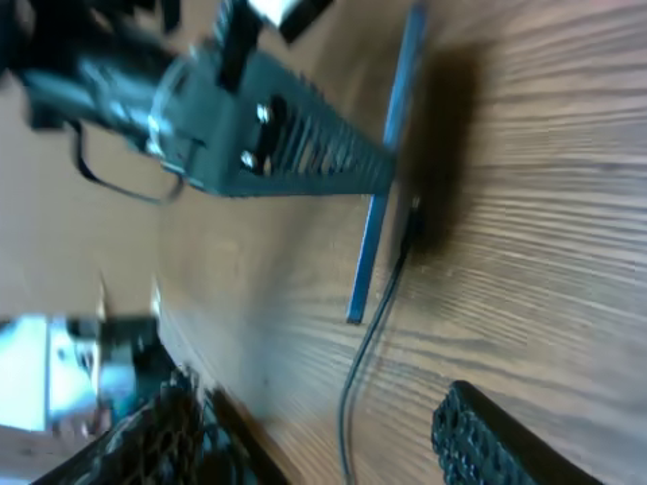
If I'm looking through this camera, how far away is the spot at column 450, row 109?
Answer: The depth is 25.2 centimeters.
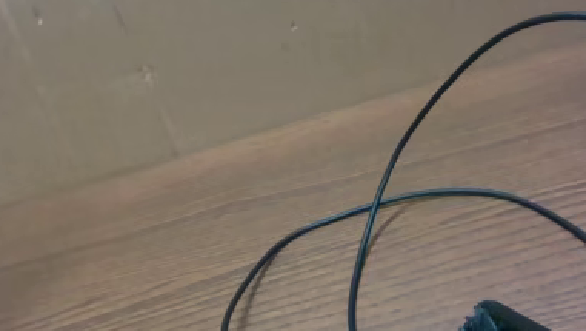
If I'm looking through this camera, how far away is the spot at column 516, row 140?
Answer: The depth is 46.1 centimeters.
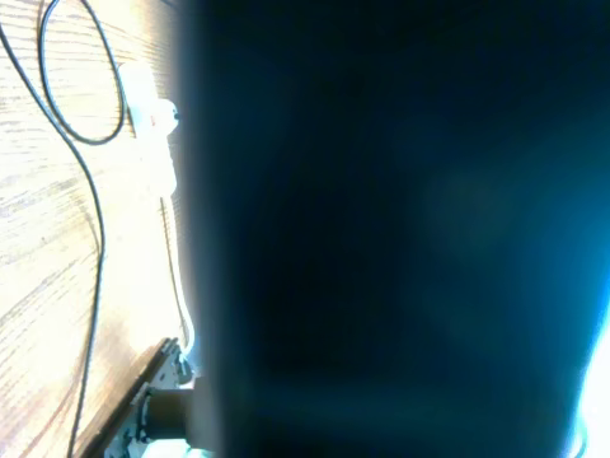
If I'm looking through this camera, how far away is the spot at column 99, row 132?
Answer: The depth is 54.1 centimeters.
